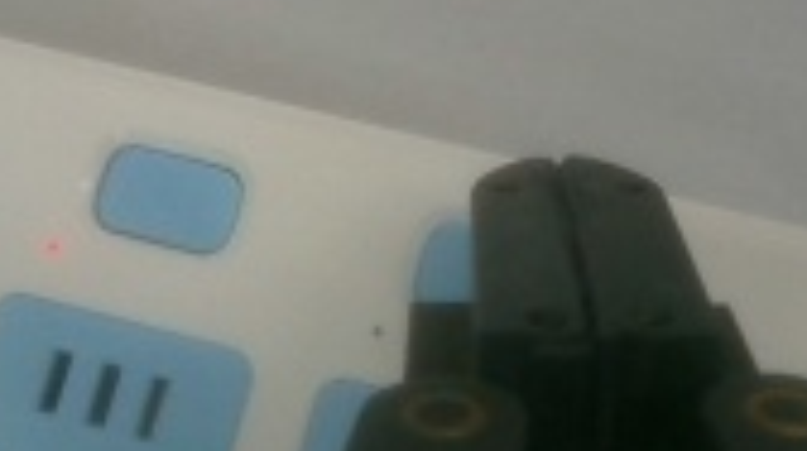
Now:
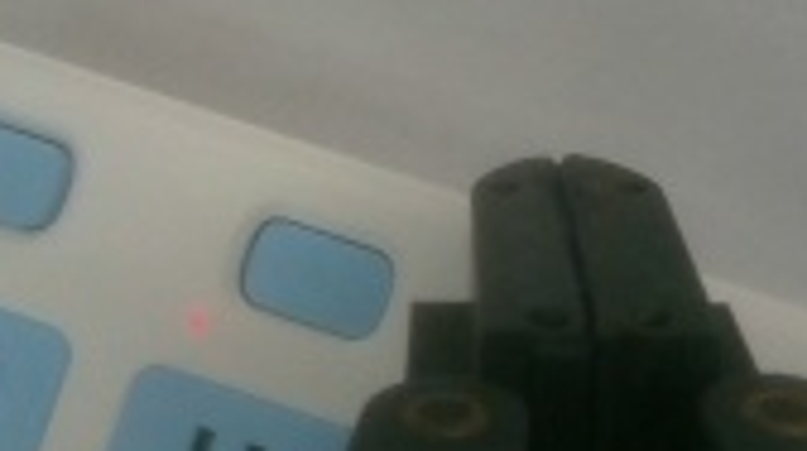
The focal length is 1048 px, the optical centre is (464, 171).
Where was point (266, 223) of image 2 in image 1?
[119, 150]
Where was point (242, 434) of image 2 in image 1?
[99, 354]
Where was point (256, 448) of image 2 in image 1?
[113, 367]
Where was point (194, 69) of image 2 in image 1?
[79, 50]
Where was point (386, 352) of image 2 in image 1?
[240, 268]
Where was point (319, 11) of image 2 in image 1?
out of view
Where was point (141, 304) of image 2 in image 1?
[1, 236]
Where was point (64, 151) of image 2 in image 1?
out of view
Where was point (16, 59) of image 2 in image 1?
out of view
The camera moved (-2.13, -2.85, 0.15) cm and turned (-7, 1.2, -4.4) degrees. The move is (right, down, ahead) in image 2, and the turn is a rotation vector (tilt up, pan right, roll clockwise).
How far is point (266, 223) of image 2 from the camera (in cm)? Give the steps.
Match in image 1: (119, 150)
Lens distortion: small
Corrected for the turn = (119, 150) rotated by (7, -1.2, 4.4) degrees = (98, -7)
Disparity in y = -7 - 223 = -230 px
Pixels from centre = -7 - 171 = -178 px
Depth = (focal length * move down - pixels from centre * move ahead) / disparity = (1048 * (-2.85) - (-178) * 0.15) / (-230) = (-2986.8 - (-26.7)) / (-230) = -2960.1 / (-230) = 12.9 cm
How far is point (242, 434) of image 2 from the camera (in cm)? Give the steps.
Match in image 1: (99, 354)
Lens distortion: small
Corrected for the turn = (99, 354) rotated by (7, -1.2, 4.4) degrees = (71, 196)
Disparity in y = 196 - 434 = -238 px
Pixels from centre = 196 - 171 = 25 px
Depth = (focal length * move down - pixels from centre * move ahead) / disparity = (1048 * (-2.85) - 25 * 0.15) / (-238) = (-2986.8 - 3.75) / (-238) = -2990.55 / (-238) = 12.6 cm
